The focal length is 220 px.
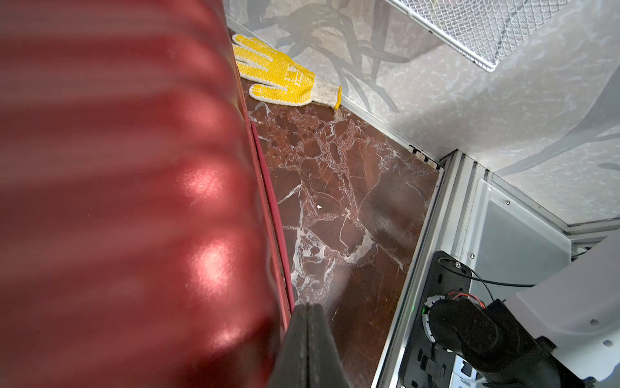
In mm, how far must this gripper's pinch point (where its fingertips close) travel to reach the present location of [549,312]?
253

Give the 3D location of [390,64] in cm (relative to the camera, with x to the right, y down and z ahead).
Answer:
(15.2, -22.5, 40.8)

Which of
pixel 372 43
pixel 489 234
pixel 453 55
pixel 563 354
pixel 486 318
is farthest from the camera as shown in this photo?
pixel 489 234

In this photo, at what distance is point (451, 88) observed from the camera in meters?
0.39

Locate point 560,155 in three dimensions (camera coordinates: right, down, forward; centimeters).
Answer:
(44.1, -6.2, 38.0)

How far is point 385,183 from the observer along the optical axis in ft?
1.33

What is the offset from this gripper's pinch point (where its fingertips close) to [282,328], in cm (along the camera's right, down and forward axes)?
(-1.2, 0.6, 0.1)

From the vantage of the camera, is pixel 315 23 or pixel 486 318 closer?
pixel 486 318

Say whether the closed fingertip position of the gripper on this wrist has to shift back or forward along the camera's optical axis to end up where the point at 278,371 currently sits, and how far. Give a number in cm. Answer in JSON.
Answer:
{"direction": "back", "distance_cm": 3.5}

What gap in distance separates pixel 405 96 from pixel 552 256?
426mm

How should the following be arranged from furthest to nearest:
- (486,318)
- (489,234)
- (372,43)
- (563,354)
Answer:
1. (489,234)
2. (372,43)
3. (486,318)
4. (563,354)

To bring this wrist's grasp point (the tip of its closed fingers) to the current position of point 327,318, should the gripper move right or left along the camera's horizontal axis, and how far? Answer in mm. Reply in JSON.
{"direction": "right", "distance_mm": 27}

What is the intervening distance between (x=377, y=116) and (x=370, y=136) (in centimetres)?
10.3

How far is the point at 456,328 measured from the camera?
0.848 feet

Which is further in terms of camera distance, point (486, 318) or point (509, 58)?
point (509, 58)

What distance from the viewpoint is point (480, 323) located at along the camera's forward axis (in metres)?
0.24

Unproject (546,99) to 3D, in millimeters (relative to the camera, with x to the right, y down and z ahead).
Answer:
(363, -134, 332)

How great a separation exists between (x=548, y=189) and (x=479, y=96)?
0.816ft

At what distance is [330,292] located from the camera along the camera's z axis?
0.33 meters

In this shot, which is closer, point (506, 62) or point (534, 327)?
point (534, 327)

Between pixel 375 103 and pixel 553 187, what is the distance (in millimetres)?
384

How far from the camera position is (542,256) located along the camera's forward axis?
0.43 metres

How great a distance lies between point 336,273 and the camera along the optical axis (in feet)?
1.10

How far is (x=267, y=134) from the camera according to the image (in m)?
0.38

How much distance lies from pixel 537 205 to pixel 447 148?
22.3 cm

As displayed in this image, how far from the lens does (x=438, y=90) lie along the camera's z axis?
40.0 cm

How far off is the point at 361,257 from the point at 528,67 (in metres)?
0.36
